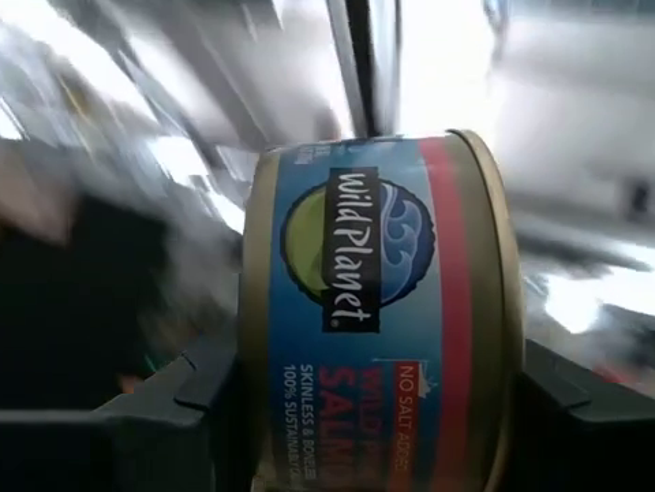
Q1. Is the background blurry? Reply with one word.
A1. Yes

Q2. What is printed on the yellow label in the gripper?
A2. The label is mostly blue; it reads Wild Planet.

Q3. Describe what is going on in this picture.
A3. A dark gripper is holding a Wild Planet can turned on its side, so its lettering runs down the picture. Behind it, the surroundings are heavily blurred, with bright white and grey streaks and a large dark area on the left.

Q4. Please determine how far apart the blue-labelled salmon can at [370, 308] and the spot at [310, 429] are. [centimeters] Answer in a sentence.
A4. I get 2.2 centimeters.

